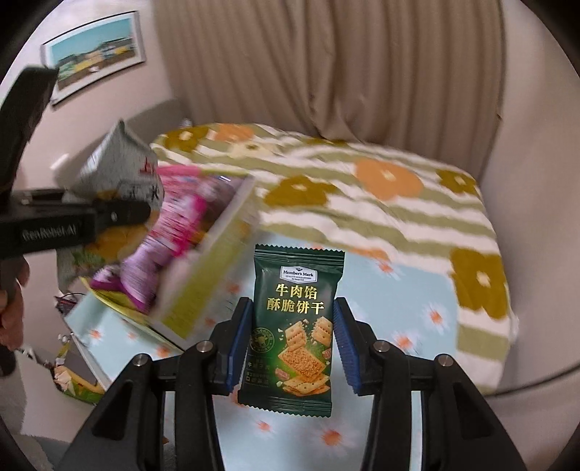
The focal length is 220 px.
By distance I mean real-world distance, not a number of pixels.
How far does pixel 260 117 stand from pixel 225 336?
1598 mm

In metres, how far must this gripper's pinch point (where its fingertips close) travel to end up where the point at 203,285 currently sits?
0.204

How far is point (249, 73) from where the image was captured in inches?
44.40

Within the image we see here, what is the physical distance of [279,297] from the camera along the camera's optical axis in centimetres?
11.0

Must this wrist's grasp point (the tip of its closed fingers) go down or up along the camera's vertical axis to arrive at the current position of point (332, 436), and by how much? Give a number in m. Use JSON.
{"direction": "down", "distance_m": 0.196}

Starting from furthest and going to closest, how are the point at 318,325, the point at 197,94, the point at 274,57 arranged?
the point at 197,94 > the point at 274,57 > the point at 318,325

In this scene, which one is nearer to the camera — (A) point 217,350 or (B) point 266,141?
(A) point 217,350

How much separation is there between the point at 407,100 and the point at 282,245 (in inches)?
42.90

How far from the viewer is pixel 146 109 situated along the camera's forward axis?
3.578ft

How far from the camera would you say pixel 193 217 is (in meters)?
0.303

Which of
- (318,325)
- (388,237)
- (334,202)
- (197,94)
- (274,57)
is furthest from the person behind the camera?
(197,94)

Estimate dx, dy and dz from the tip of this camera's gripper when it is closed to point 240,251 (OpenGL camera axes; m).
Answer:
(-0.088, 0.029, -0.254)

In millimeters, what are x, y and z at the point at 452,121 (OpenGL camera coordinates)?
(892, 694, -839)

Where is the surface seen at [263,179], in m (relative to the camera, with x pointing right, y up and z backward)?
(-0.116, 0.290, -0.918)

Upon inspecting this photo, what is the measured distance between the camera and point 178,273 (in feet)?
0.900

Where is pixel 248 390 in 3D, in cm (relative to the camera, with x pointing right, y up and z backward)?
(-2.1, -7.0, -9.2)

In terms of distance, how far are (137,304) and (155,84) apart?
1.793 meters

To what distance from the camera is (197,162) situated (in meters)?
1.079

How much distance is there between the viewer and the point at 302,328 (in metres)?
0.103

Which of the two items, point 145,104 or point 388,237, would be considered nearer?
point 388,237

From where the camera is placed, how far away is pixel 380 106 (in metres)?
0.963

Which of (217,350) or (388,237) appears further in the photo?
(388,237)

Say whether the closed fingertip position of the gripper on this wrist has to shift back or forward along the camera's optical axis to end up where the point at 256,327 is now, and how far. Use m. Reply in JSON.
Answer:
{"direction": "back", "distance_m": 0.024}

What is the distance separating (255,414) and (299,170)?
883mm

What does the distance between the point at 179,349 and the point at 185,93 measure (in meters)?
1.818

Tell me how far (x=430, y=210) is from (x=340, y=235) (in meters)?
0.366

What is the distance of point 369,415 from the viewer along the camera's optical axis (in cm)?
20.9
